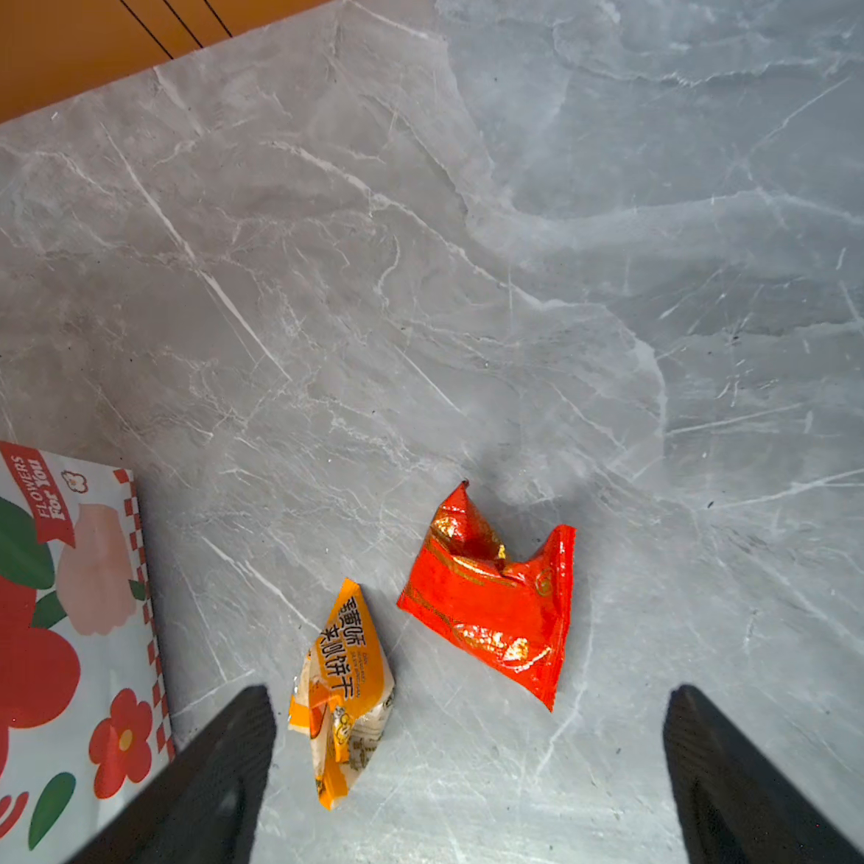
> If this photo were printed on thin paper and viewed through the back against a light, would the tiny orange-yellow packet located at [343, 697] appear to the right or left of the red snack packet located at [490, 602]?
Right.
> If crop_x is updated from the red snack packet located at [490, 602]'s center x to the tiny orange-yellow packet located at [343, 697]'s center x, does the crop move toward the right or left?
Left.
